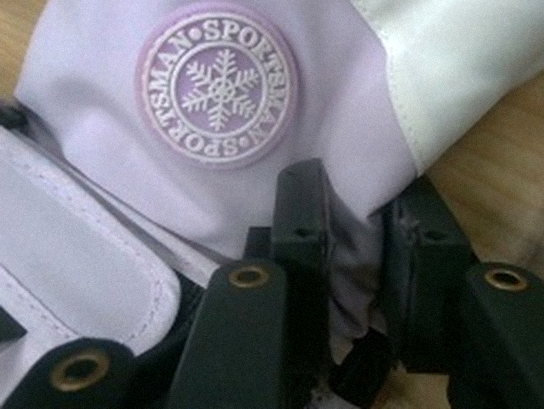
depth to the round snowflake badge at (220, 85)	9.0cm.
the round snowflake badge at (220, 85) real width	2.8cm.
